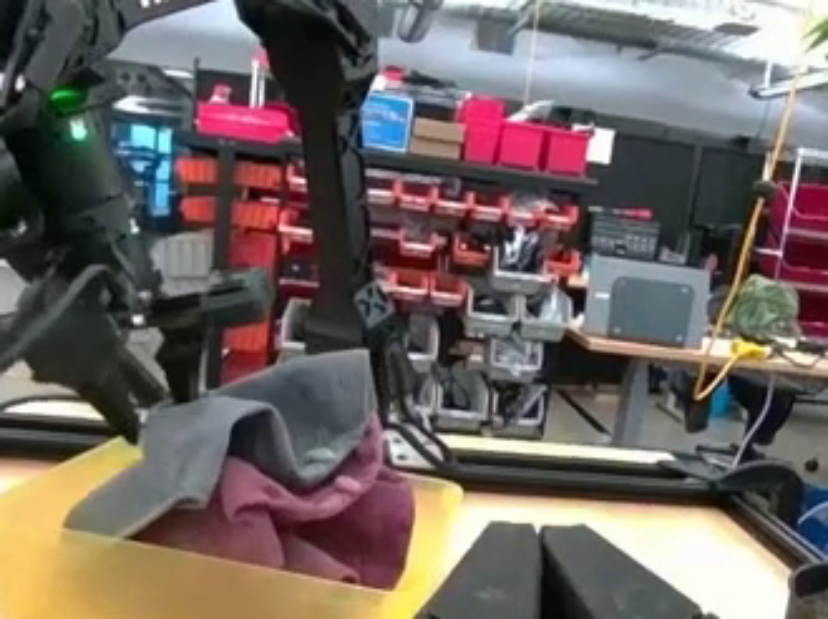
What vertical correction in the tool frame aligns the tool tip with the yellow bin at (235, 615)?
Answer: That's 20 centimeters down, gripper frame.
how much further forward from fingertips to the yellow bin
Answer: The yellow bin is 26 centimeters ahead.
How far should the hand move laterally to line up with the yellow bin?
Answer: Maybe 13 centimeters left.
